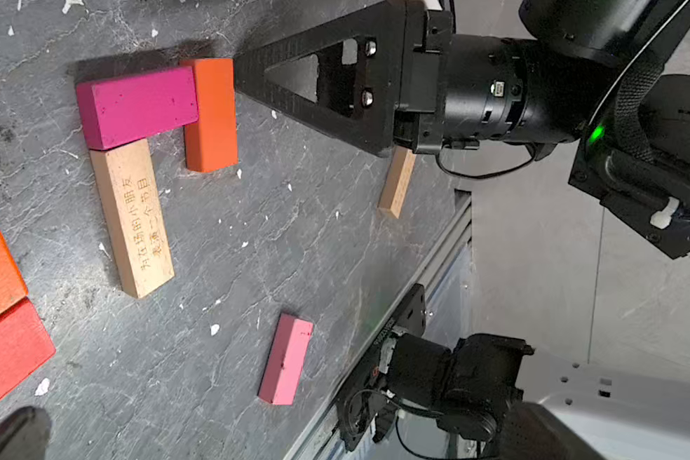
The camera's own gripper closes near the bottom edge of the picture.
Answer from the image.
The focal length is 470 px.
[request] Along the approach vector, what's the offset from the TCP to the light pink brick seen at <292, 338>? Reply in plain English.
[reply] 200 mm forward.
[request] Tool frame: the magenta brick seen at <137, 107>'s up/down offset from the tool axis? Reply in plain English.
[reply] Go 13 mm up.
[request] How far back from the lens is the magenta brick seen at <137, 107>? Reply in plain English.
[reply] 224 mm from the camera.
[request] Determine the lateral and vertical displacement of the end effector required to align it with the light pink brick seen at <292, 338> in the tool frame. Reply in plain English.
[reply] Move the gripper 11 mm right and 174 mm down.
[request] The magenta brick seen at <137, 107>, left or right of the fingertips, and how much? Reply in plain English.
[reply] 67 mm left or so.
